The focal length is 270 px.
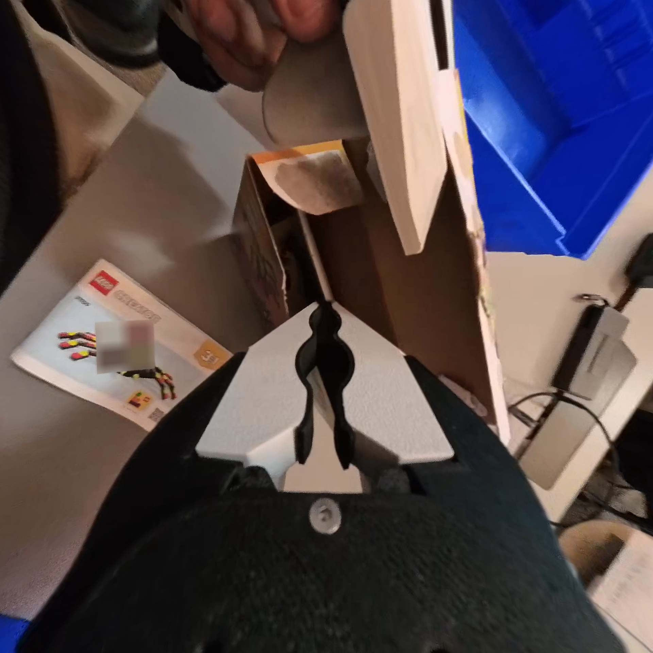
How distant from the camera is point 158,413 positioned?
25.9cm

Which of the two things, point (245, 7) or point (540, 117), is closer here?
point (245, 7)

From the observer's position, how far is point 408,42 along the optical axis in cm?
6.4

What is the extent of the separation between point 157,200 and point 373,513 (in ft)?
0.898

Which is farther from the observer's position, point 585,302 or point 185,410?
point 585,302

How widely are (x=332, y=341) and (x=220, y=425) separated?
0.215ft

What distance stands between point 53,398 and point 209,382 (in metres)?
0.253

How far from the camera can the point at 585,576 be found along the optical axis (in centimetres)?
23.9

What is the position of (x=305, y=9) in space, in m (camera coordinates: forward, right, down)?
(0.071, -0.005, -0.082)

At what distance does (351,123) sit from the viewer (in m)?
0.084

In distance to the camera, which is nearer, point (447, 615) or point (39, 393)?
point (447, 615)

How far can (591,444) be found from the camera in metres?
0.441

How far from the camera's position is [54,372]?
22.2cm

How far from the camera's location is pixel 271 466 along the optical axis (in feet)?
0.224

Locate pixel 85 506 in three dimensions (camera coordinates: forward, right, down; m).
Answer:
(0.255, -0.225, 0.168)

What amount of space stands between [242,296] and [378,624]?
250 millimetres

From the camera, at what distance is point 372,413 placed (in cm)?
7.4

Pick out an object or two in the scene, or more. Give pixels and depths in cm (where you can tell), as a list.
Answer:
- thin white sheet [318,268]: 13.1 cm
- blue bin [565,141]: 32.2 cm
- box [381,282]: 11.9 cm
- booklet [116,350]
